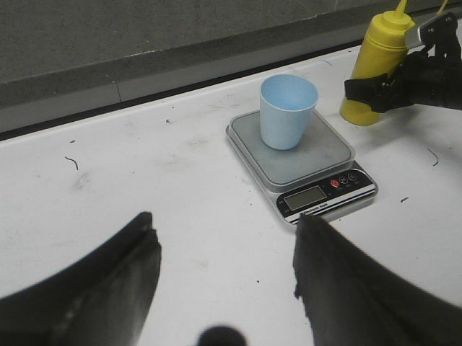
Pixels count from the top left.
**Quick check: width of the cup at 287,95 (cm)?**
6.6 cm.

